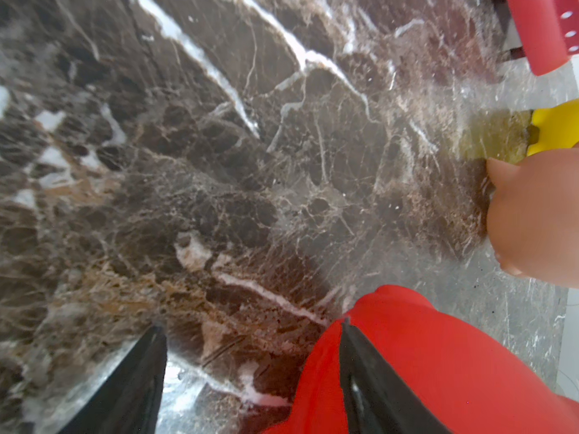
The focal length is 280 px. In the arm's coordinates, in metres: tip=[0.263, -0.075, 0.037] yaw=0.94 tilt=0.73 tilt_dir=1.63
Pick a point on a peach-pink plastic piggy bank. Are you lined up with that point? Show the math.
Peach-pink plastic piggy bank: at (572, 203)
Going straight down, the gripper lands at: (212, 309)
Gap right in the picture: about 0.277 m
Gap up in the picture: about 0.030 m
Picture right, in the arm's axes = (cos(yaw), sin(yaw)) = (cos(0.94), sin(0.94)) = (0.590, 0.808)
Picture up, in the arm's axes = (-sin(yaw), cos(yaw)) = (-0.808, 0.590)
Move = gap right * picture right + gap up * picture up = 0.277 * (0.590, 0.808) + 0.030 * (-0.808, 0.590) = (0.139, 0.242) m
Goal = tip + move = (0.263, -0.075) + (0.139, 0.242) = (0.402, 0.167) m
Length of the move = sqrt(0.139^2 + 0.242^2) = 0.279 m
Lined up (within 0.02 m)? 0.279 >= 0.02, so no
